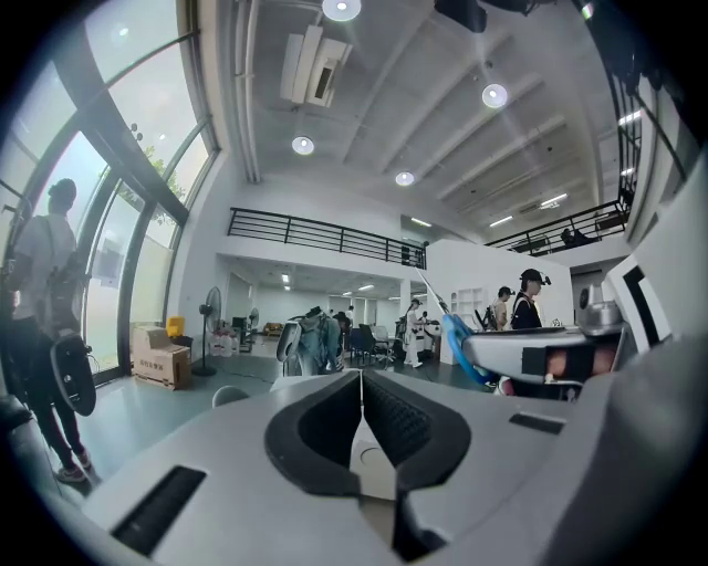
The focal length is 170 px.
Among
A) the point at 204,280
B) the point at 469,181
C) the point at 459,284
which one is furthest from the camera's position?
the point at 469,181

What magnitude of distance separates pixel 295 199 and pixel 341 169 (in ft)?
6.008

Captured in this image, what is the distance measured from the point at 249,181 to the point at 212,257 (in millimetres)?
2434

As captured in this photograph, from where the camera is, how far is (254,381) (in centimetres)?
211.2

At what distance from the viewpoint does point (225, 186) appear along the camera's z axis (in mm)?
2913

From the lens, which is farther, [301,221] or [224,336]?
[301,221]

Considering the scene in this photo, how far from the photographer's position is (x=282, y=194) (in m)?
4.111

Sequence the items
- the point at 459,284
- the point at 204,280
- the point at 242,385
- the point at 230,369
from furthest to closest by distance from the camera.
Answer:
the point at 459,284 → the point at 204,280 → the point at 230,369 → the point at 242,385

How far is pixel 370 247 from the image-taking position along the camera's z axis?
4809 millimetres

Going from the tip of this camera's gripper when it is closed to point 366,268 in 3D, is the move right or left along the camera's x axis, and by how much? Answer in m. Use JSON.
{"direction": "right", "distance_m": 0.271}

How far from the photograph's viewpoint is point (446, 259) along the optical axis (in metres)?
4.369

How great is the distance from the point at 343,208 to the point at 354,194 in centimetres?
70.2

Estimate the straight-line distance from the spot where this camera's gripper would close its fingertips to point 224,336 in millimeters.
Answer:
4075

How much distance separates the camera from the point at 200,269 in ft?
8.658

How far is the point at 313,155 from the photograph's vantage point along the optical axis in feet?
13.855

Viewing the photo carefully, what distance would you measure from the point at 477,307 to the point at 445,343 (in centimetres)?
113.2

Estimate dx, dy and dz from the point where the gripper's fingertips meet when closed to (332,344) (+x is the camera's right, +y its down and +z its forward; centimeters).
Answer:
(-26.8, 59.3, 163.5)

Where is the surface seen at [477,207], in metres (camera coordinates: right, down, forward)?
(5.105, -3.298, 5.771)

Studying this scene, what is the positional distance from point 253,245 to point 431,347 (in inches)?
202.09

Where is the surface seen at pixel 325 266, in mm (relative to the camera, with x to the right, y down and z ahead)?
(-764, -453, 4104)

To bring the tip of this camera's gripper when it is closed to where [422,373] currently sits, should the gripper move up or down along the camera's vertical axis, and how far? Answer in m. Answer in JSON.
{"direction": "down", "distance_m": 1.689}

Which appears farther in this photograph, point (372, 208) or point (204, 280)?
point (372, 208)

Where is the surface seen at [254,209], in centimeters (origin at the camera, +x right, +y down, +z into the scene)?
(-269.4, -201.6, 381.7)

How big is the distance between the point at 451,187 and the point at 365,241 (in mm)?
3890

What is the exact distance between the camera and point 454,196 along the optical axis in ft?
18.011

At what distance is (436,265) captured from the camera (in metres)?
4.700

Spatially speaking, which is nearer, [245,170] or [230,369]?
[230,369]
